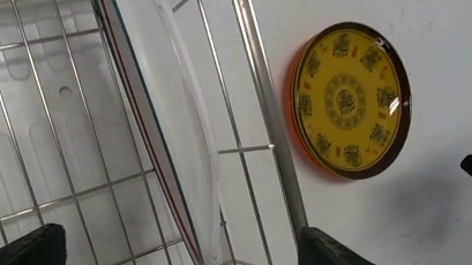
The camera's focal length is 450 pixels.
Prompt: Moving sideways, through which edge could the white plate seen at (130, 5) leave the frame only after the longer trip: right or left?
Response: Right.

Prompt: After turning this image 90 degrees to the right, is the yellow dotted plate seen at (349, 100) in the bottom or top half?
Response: Bottom.

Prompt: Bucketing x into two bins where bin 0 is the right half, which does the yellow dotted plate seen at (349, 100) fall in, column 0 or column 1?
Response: Column 0.

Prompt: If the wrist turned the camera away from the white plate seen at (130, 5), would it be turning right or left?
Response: Right.

